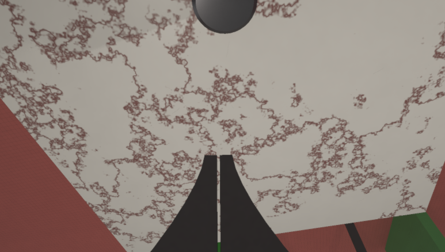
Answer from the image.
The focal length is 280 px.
Operator: Report the point-to-point distance between the can at [224, 6] and the spot at [399, 155].
Options: 51.3cm | 36.3cm | 25.6cm
Robot: 51.3cm
Operator: Report the point-to-point distance between the spot at [273, 135] and the spot at [288, 105].
Options: 7.3cm | 13.3cm | 43.5cm | 24.0cm
Robot: 7.3cm
Operator: Report the point-to-point distance between the spot at [127, 1] and the spot at [327, 232].
Options: 591.2cm | 252.4cm | 386.3cm
Robot: 252.4cm
Operator: Report the point-to-point distance between the spot at [177, 85] and the spot at [280, 62].
Options: 37.8cm | 17.4cm
Robot: 17.4cm
Operator: Camera distance of the can at [224, 6]?
Options: 84.5cm | 48.3cm | 27.6cm
Robot: 27.6cm
Operator: Could you check which is nearer to the camera, the spot at [127, 1] or the spot at [280, 62]?
Options: the spot at [127, 1] | the spot at [280, 62]
Robot: the spot at [127, 1]
Operator: Where along the depth axis is the spot at [288, 105], counting from the camera?
Options: 184.0cm | 354.0cm | 49.7cm | 95.7cm
Robot: 49.7cm
